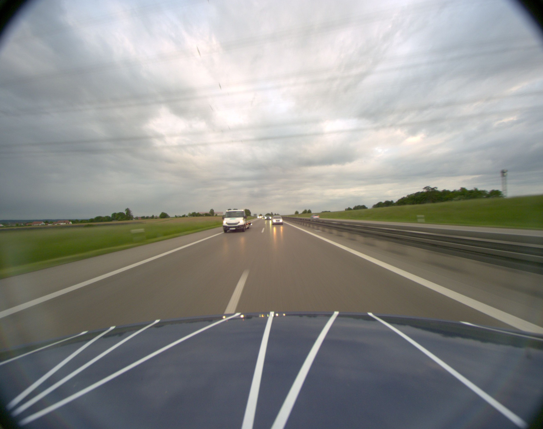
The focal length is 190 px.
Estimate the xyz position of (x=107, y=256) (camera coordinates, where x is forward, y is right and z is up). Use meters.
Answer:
(8.91, -7.73, -1.88)

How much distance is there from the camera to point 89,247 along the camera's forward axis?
10.4 m

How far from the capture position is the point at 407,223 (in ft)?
88.9

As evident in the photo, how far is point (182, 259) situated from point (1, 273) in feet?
20.0

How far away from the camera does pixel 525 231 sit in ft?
46.3

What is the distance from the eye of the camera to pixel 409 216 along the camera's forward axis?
111ft

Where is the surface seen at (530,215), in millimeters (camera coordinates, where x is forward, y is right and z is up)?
(18180, 24634, 98)

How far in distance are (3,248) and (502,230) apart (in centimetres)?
2989

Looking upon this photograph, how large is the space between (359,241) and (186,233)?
15.2 m

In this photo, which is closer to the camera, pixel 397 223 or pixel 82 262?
pixel 82 262

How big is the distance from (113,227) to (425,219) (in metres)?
39.6

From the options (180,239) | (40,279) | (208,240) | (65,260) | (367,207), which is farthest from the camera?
(367,207)

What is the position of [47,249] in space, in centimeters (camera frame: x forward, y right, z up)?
(912, -1078, -159)

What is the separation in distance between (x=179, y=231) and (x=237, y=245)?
12966mm

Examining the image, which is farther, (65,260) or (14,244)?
(14,244)

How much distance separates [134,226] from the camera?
20.3 metres

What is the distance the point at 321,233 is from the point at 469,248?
10.3 meters

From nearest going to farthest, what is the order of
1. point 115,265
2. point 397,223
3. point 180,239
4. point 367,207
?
point 115,265, point 180,239, point 397,223, point 367,207

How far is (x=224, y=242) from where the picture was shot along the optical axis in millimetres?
12044

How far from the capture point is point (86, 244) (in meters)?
10.3

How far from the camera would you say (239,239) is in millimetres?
13195

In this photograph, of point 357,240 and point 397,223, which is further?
point 397,223

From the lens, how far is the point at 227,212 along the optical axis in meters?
19.0
